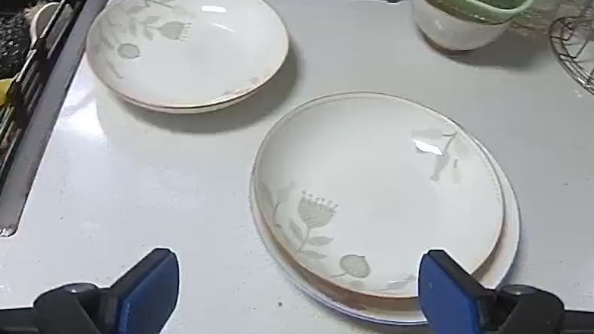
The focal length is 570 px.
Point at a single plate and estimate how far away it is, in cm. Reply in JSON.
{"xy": [188, 44], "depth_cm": 53.1}
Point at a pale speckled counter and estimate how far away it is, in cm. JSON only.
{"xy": [180, 199], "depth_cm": 41.5}
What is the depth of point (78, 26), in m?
0.539
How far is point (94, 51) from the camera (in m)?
0.473
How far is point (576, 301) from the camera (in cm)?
39.0
